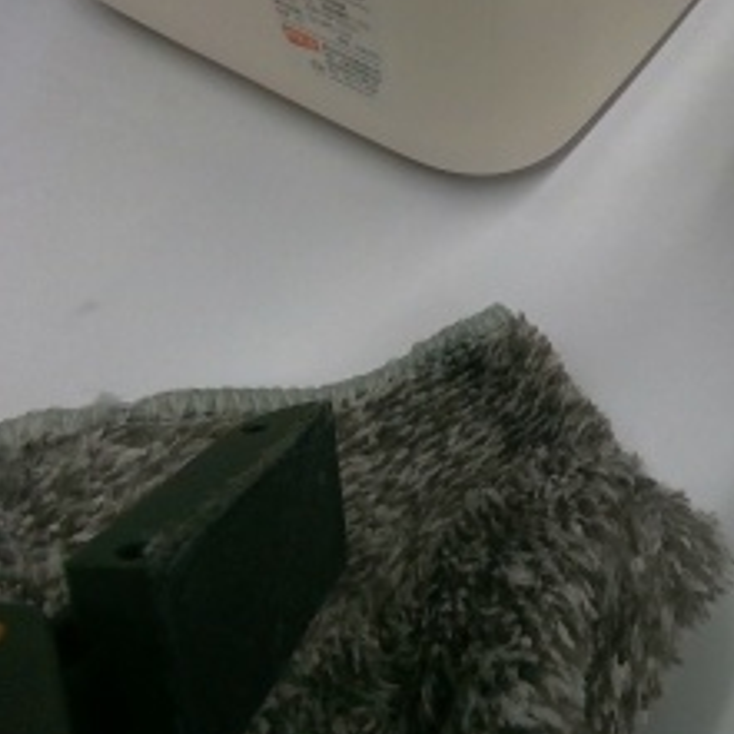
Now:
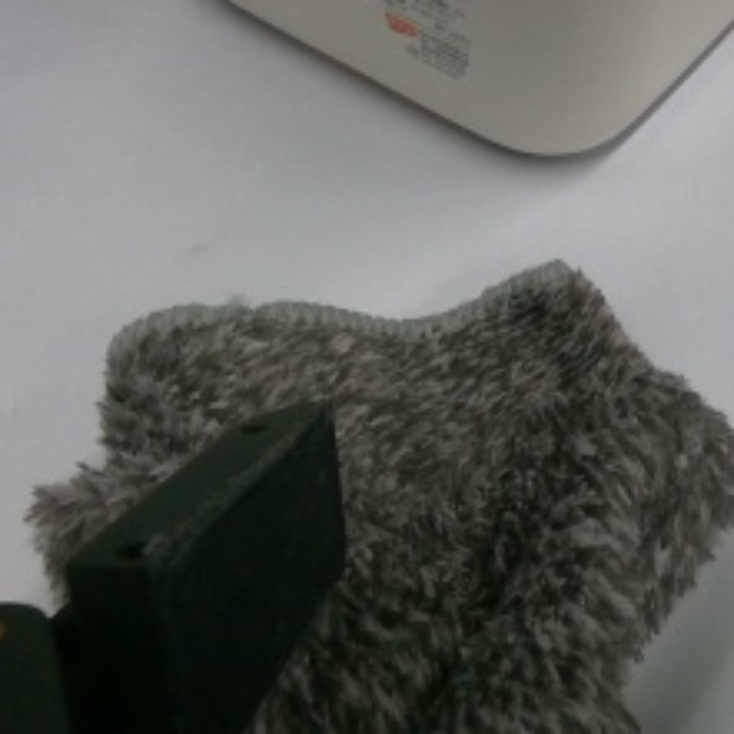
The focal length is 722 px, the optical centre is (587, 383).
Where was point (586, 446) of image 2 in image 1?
[524, 569]
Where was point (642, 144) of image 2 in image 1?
[590, 155]
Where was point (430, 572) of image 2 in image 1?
[345, 726]
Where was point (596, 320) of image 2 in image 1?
[541, 374]
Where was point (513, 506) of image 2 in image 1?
[442, 637]
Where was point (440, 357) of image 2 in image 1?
[365, 427]
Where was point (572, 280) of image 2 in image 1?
[513, 329]
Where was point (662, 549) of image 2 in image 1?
[620, 665]
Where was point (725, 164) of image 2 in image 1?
[681, 173]
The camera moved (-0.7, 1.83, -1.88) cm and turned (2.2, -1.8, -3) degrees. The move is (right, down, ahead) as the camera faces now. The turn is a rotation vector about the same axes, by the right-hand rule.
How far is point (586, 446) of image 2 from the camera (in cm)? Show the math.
Match in image 1: (524, 569)
Lens distortion: small
Without the rotation = (524, 569) rotated by (-2.2, 1.8, 3) degrees = (536, 595)
Shift in y = 595 - 446 = 149 px
Pixels from centre = 595 - 383 = 212 px
Depth = (focal length * move down - pixels from centre * move ahead) / shift = (722 * 1.83 - 212 * (-1.88)) / 149 = (1321.26 - (-398.56)) / 149 = 1719.82 / 149 = 11.5 cm
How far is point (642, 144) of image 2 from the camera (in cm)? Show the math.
Match in image 1: (590, 155)
Lens distortion: small
Without the rotation = (590, 155) rotated by (-2.2, 1.8, 3) degrees = (624, 186)
Shift in y = 186 - 144 = 42 px
Pixels from centre = 186 - 383 = -197 px
Depth = (focal length * move down - pixels from centre * move ahead) / shift = (722 * 1.83 - (-197) * (-1.88)) / 42 = (1321.26 - 370.36) / 42 = 950.9 / 42 = 22.6 cm
